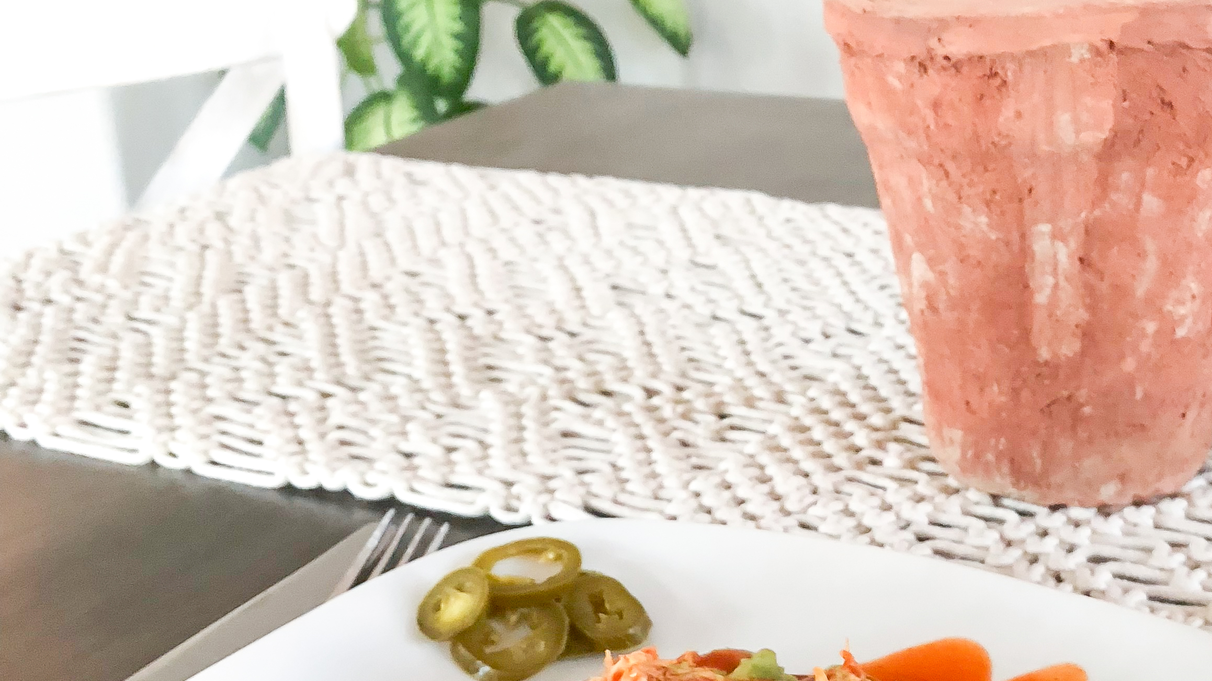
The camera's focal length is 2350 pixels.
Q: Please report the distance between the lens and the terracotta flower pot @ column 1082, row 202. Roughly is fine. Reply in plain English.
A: From the look of it, the terracotta flower pot @ column 1082, row 202 is 55 cm from the camera.
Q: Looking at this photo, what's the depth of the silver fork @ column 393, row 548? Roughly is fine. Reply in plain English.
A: The depth at the silver fork @ column 393, row 548 is 58 cm.
